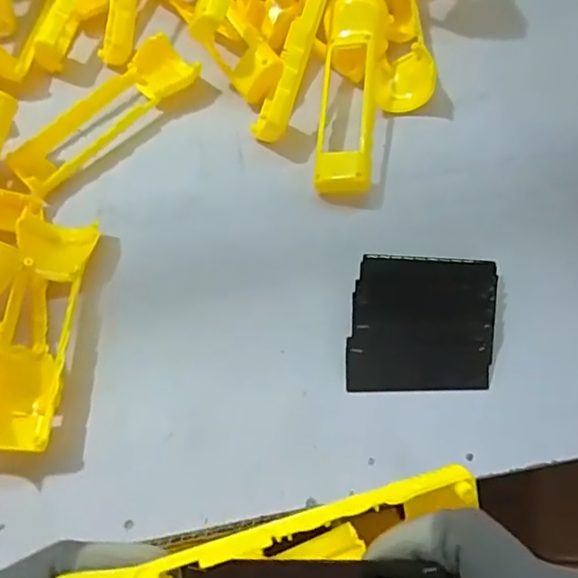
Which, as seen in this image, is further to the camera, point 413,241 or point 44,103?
point 44,103

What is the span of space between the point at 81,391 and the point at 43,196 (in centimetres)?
15.8

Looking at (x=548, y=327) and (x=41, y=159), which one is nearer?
(x=548, y=327)

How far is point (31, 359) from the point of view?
0.40 meters

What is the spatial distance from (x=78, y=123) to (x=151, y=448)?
0.870 feet

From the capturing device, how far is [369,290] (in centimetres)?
38.6

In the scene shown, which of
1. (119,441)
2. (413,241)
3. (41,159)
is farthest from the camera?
(41,159)

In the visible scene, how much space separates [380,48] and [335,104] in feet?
0.18

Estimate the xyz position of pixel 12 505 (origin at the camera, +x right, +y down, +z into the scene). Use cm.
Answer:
(-17.2, 13.5, 36.6)

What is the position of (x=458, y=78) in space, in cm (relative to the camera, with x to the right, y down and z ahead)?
(14.3, -17.8, 48.6)

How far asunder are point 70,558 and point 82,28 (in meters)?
0.46

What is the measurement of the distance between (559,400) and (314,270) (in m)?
0.18

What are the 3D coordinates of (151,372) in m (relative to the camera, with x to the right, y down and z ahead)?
(-0.092, 0.056, 0.395)

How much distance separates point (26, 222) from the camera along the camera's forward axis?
1.329 ft

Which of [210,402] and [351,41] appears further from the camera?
[351,41]

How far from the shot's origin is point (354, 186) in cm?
42.4

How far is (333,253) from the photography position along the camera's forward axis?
1.361ft

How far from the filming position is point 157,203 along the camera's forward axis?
1.472 feet

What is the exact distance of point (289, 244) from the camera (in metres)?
0.42

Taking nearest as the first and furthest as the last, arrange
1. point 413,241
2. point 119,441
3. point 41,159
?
1. point 119,441
2. point 413,241
3. point 41,159

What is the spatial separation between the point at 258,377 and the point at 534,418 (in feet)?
0.59

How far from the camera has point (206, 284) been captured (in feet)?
1.36

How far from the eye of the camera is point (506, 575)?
0.17 meters
